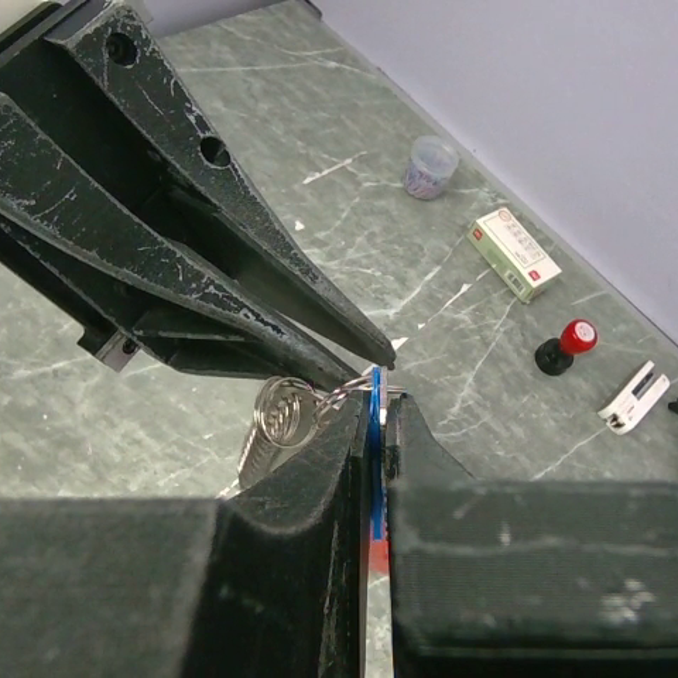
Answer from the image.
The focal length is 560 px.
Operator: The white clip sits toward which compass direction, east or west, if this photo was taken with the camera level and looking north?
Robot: east
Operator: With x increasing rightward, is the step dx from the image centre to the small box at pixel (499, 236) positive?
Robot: yes
